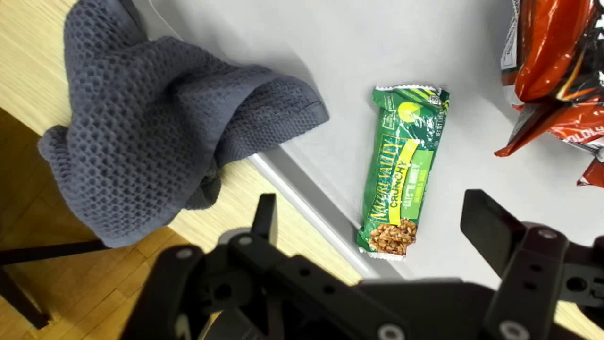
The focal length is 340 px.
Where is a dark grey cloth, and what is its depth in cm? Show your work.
Pixel: (177, 112)
Edge pixels: (119, 246), (204, 50)
Apparent span = sqrt((204 - 119)^2 + (246 - 50)^2) = 214 px
Physical span ≈ 13.2 cm
Depth = focal length * physical span / apparent span = 340 * 13.2 / 214 = 21.0 cm
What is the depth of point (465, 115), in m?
0.242
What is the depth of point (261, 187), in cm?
27.7
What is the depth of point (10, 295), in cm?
121.2
